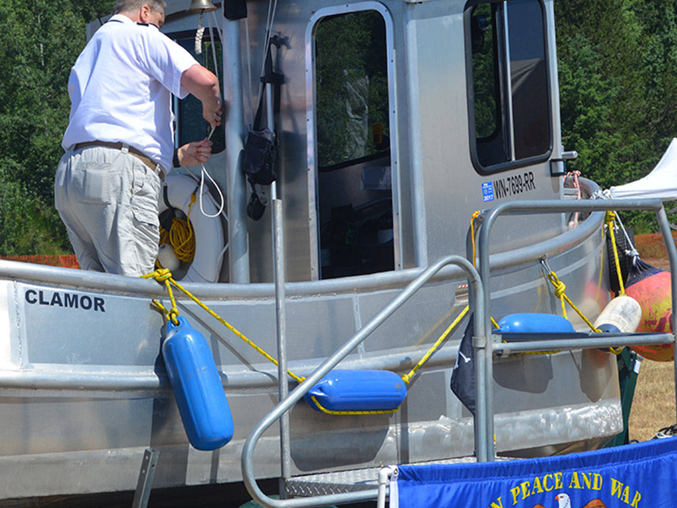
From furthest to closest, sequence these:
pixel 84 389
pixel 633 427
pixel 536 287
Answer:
pixel 633 427
pixel 536 287
pixel 84 389

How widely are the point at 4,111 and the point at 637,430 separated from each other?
3418 cm

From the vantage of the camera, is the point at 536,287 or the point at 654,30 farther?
the point at 654,30

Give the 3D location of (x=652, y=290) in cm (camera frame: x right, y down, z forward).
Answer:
(174, 20, 627)

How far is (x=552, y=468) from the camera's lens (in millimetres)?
4000

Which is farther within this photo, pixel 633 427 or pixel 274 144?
pixel 633 427

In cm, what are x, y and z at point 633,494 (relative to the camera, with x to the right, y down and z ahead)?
(112, 91, 431)

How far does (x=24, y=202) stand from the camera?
121 feet

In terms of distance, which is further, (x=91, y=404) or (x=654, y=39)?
(x=654, y=39)

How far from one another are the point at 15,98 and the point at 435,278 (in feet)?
125

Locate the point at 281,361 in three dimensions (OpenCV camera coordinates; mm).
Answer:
(-215, 406, 4268)

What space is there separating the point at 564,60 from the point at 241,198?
48.0 m

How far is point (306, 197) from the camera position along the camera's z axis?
215 inches

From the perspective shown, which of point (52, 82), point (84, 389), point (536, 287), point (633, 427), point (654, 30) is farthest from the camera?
point (654, 30)

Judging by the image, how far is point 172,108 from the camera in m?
6.01

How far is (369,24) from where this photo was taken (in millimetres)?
5404

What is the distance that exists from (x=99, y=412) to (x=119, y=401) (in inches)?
3.7

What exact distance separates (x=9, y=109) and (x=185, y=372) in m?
38.4

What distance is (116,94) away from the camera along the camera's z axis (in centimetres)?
476

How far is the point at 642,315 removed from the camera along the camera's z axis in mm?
6168

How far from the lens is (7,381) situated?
3.91 metres

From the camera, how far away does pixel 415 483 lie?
357cm

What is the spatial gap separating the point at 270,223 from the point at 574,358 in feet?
5.13
